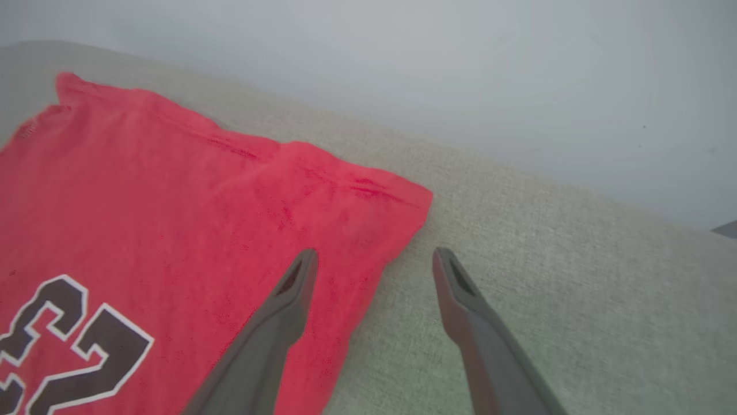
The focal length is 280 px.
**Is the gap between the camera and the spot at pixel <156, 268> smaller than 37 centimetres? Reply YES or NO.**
YES

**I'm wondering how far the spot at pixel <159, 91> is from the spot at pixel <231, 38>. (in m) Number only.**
0.14

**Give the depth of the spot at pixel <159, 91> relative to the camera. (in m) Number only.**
0.27

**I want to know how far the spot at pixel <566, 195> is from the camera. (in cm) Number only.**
21

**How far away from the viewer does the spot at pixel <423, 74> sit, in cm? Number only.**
31

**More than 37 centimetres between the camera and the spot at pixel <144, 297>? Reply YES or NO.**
NO

